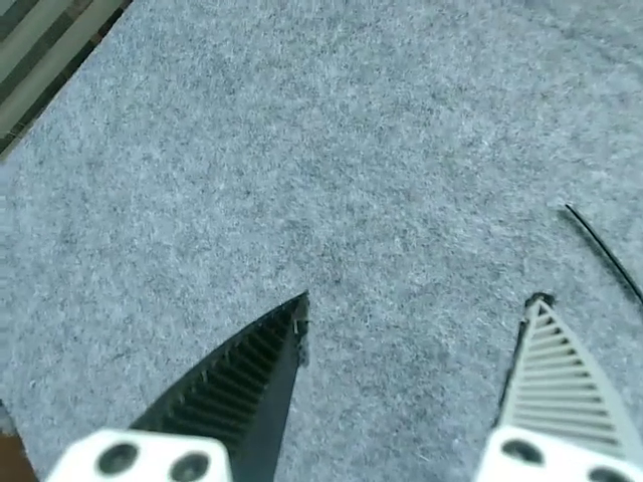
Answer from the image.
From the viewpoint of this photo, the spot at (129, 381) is 21.2 centimeters away.
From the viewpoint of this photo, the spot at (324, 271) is 19.0 centimeters away.
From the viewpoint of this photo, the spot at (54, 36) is 29.4 centimeters away.
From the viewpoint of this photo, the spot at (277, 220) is 20.3 centimeters away.
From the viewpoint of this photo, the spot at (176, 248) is 22.0 centimeters away.
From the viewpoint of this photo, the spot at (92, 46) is 29.4 centimeters away.
